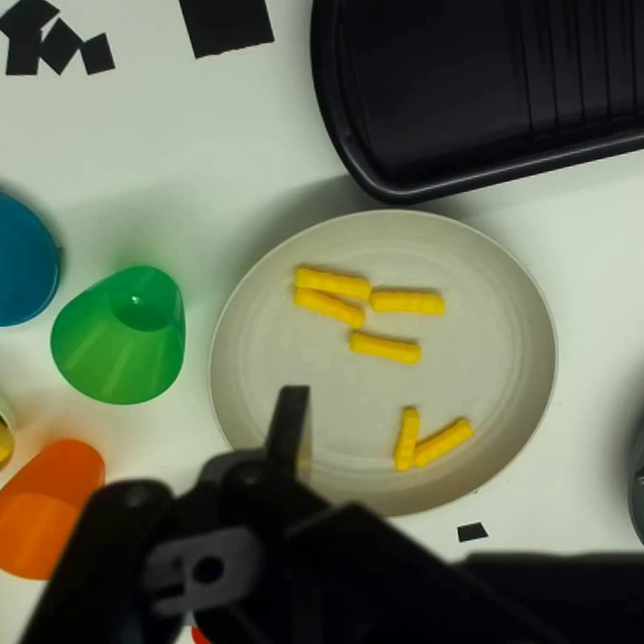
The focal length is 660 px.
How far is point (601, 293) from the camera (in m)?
0.482
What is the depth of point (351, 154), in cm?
39.8
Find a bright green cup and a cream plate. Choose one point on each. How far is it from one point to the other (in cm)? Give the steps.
Bright green cup: at (122, 349), depth ≈ 44.3 cm
Cream plate: at (497, 358), depth ≈ 49.2 cm
Difference across the image ≈ 26.3 cm
Depth difference = 49.2 - 44.3 = 4.9 cm
Straight-line distance = √(difference across the image² + depth difference²) = √(26.3² + 4.9²) = 26.8 cm
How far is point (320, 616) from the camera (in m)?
0.099
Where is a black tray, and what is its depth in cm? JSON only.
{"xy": [524, 90], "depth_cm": 41.5}
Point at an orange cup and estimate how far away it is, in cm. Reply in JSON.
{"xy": [37, 510], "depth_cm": 44.3}
